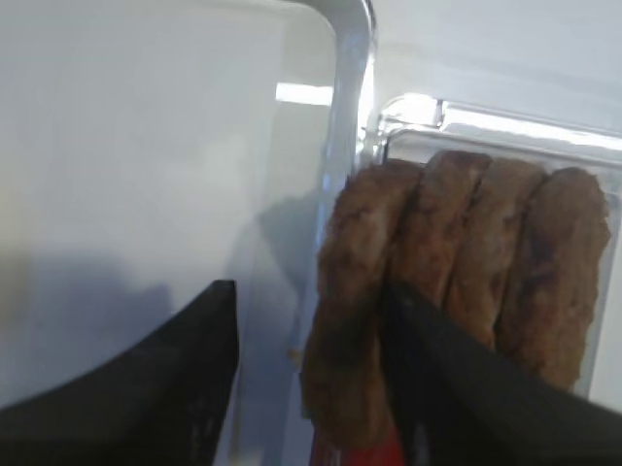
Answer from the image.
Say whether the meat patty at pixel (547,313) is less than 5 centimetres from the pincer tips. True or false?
False
